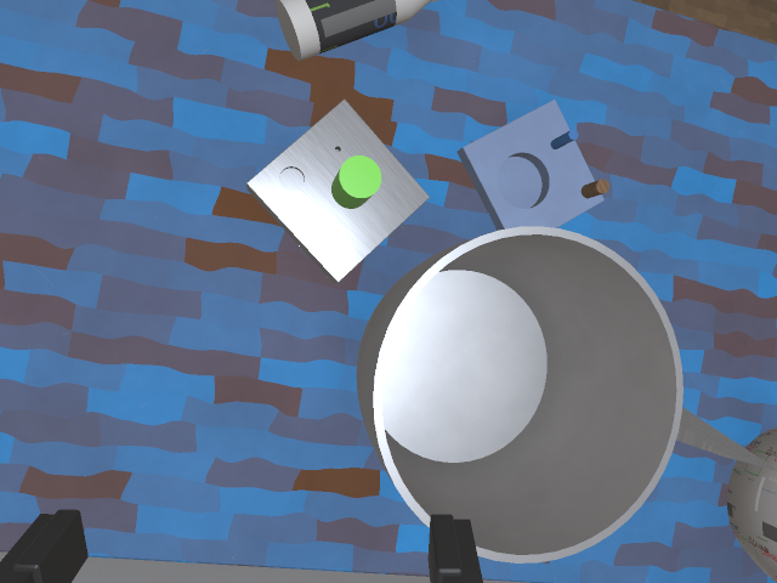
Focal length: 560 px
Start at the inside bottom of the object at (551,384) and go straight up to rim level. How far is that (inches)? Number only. 5.2
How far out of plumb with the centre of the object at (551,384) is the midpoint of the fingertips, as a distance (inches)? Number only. 6.0
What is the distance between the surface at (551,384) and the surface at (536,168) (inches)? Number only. 7.0
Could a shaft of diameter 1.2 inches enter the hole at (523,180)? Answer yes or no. Yes.
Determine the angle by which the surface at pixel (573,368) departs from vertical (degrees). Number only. 10
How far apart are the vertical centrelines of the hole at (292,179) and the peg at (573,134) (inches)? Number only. 8.4
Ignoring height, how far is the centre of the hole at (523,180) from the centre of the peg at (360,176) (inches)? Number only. 5.6
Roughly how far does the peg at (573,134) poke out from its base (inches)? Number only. 1.1
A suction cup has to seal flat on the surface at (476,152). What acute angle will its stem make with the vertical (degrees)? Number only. 0
